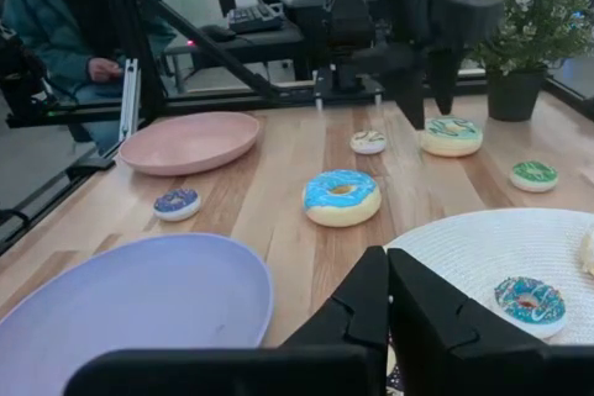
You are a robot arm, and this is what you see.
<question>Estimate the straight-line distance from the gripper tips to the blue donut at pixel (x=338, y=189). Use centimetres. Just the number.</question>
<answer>32</answer>
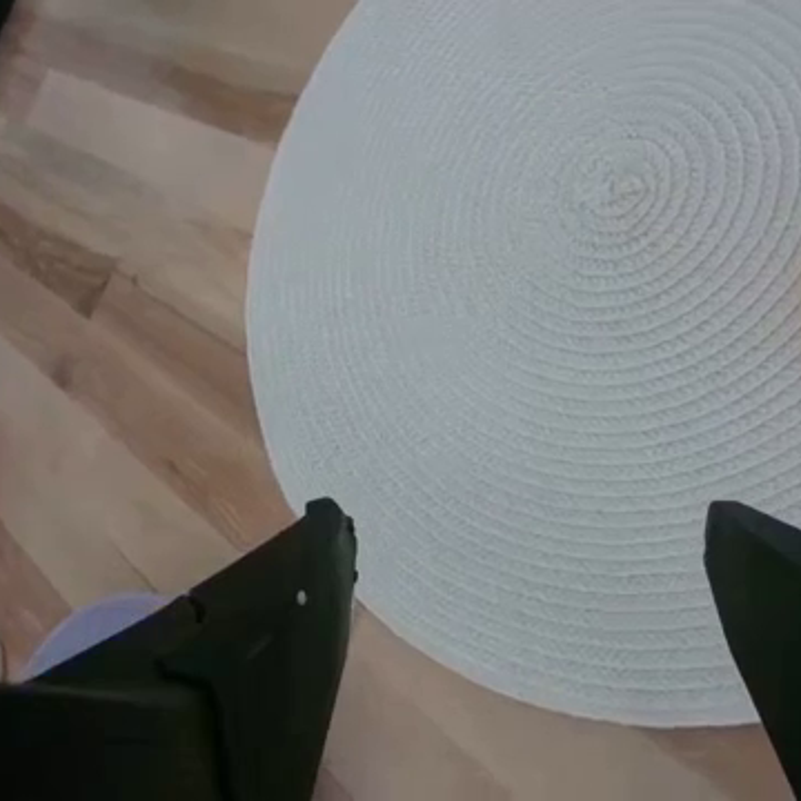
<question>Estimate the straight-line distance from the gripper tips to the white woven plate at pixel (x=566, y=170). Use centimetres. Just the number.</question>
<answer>20</answer>
